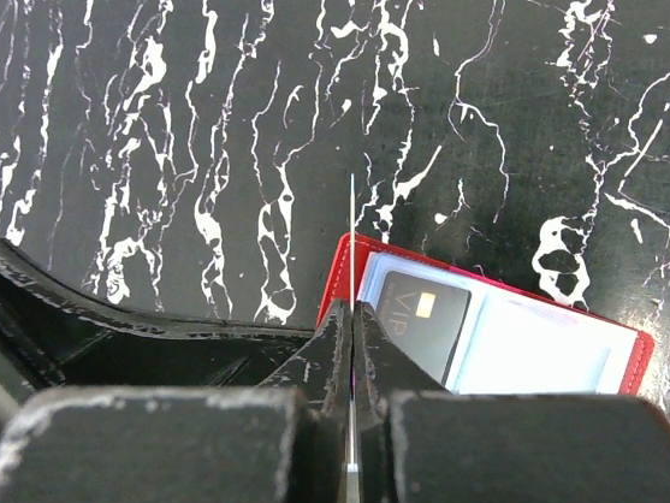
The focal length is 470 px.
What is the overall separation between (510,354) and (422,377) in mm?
148

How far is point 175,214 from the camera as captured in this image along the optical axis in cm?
33.4

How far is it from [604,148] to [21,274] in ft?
0.754

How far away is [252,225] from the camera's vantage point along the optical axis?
302 millimetres

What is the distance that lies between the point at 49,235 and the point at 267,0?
258 millimetres

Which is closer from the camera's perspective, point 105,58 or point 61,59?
point 105,58

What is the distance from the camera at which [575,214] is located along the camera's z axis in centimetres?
21.5

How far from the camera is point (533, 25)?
0.232 m

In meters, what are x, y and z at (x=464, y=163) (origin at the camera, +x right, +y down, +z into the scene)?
(0.068, -0.046, 0.242)

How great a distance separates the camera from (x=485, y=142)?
0.238 meters

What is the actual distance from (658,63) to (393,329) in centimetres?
17.0

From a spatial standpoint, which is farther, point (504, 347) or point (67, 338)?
point (504, 347)

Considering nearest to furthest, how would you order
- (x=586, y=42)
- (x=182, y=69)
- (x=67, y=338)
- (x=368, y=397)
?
(x=368, y=397), (x=67, y=338), (x=586, y=42), (x=182, y=69)

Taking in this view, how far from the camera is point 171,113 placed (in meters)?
0.346

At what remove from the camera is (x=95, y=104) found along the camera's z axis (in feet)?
1.272

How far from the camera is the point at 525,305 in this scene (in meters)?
0.215

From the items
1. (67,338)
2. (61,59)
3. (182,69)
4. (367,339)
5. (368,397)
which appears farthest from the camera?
(61,59)

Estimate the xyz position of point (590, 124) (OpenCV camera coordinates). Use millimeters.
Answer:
(121, -60, 216)

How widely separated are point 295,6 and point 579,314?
0.250 meters

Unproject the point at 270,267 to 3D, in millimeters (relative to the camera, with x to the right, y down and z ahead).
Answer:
(-40, 10, 292)

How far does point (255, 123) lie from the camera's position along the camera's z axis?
309 millimetres

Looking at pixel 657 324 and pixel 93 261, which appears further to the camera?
pixel 93 261
